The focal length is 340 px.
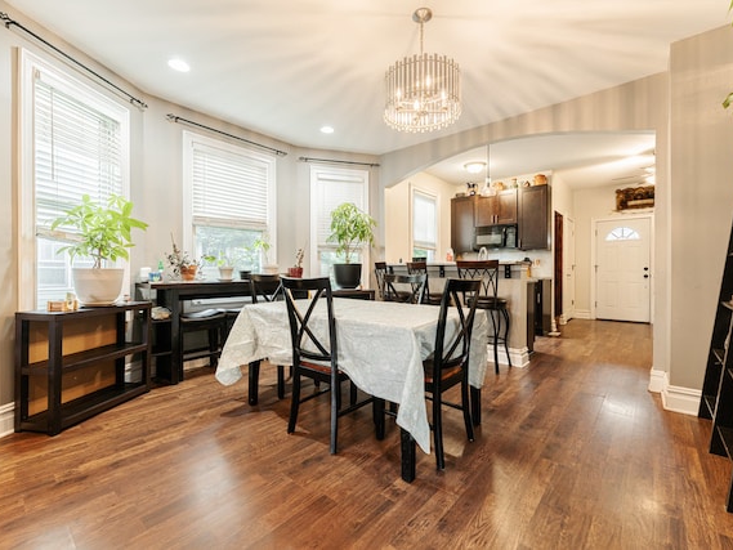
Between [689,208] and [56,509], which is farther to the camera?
[689,208]

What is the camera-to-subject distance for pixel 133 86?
3165 mm

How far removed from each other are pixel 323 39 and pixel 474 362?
251 centimetres

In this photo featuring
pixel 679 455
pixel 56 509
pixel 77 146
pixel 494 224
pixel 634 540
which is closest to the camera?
pixel 634 540

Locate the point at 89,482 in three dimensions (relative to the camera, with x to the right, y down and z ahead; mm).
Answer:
(-1309, 982, 1633)

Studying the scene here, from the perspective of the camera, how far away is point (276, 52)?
267cm

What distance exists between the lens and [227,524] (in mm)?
1349

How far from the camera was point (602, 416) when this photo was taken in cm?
227

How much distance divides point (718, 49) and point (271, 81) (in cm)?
339

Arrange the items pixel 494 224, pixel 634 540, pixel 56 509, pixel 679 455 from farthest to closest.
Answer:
pixel 494 224, pixel 679 455, pixel 56 509, pixel 634 540

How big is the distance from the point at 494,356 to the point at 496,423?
148 cm

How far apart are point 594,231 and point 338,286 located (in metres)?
5.63

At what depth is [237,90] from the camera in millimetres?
3258

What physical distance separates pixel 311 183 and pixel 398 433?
3.59m

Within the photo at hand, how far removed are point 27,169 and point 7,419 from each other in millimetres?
1597

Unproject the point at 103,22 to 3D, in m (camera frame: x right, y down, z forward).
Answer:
(-1.80, -1.74, 2.37)

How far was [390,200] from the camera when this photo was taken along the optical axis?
5140 millimetres

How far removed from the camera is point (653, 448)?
6.08ft

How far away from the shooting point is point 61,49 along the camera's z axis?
2.53 meters

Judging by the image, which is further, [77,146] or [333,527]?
[77,146]

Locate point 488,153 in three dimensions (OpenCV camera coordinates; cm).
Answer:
(181, -178, 492)

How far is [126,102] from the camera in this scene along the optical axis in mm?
3101

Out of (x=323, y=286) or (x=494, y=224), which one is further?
(x=494, y=224)
